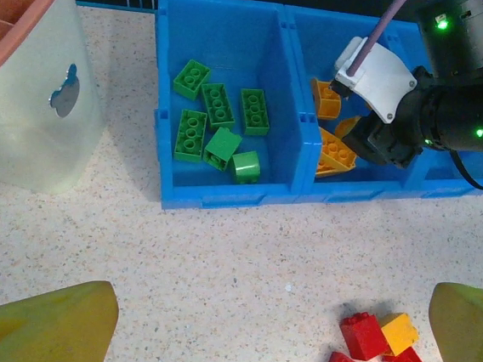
(1) how far forward along the tool axis is the orange block at (326, 98) relative to the finger tips
Use centimetres. Just the number.
Solution: 40.5
(2) how far forward along the tool axis is the blue tray at (268, 47) relative to the finger tips
Use centimetres. Just the number.
Solution: 41.4
(3) how far forward along the tool axis is the red block at (366, 341) relative to the finger tips
Use centimetres. Just the number.
Solution: 17.1
(4) how far forward along the tool axis is the green brick at (190, 138) relative to the finger tips
Use centimetres. Just the number.
Solution: 31.8
(5) how much to nudge the hand left or right for the orange block at (326, 98)
Use centimetres.
Solution: 7.7 to the right
(6) Does the red block at (366, 341) lie on the left-hand or right-hand side of the gripper?
Solution: right
